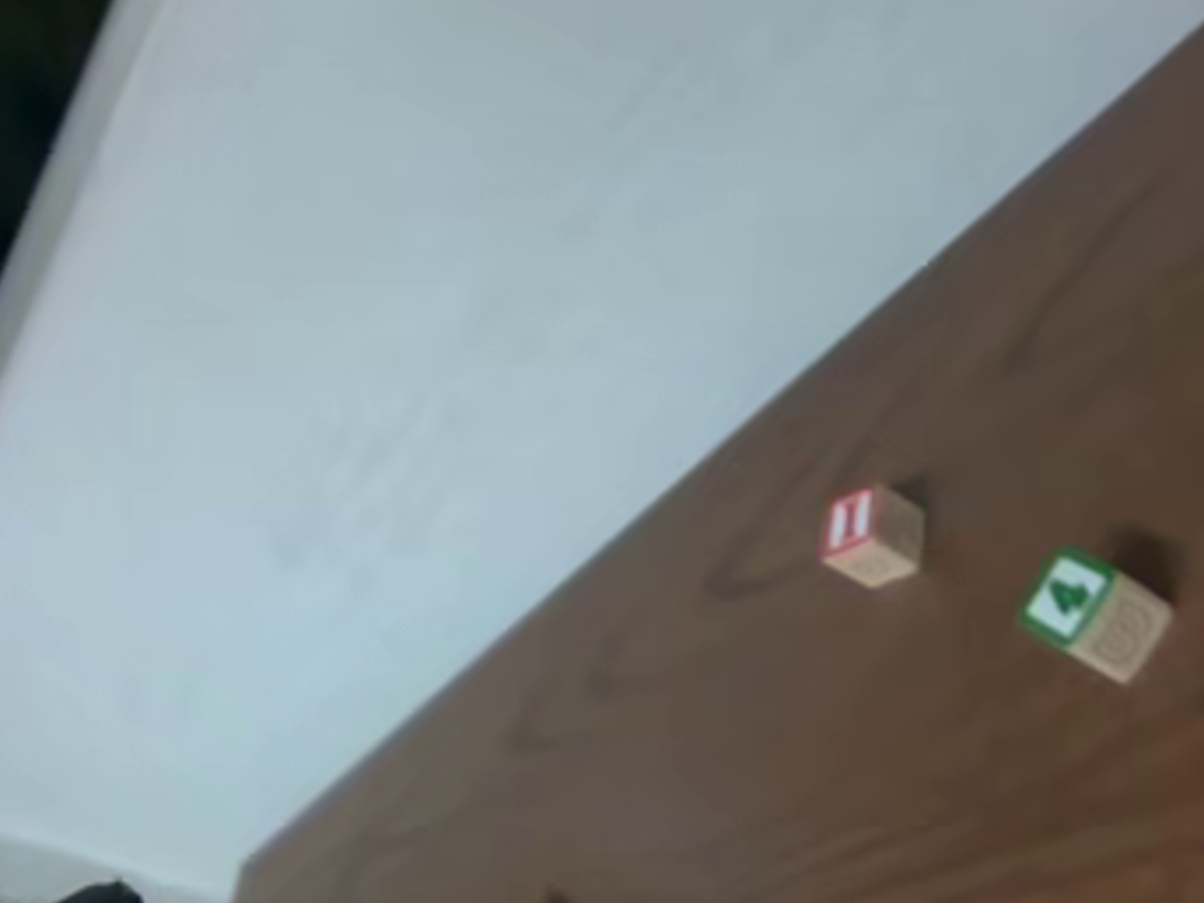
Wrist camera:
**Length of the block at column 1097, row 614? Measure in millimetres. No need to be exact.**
Approximately 41mm.

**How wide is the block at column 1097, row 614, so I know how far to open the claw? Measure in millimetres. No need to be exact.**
Approximately 28mm.

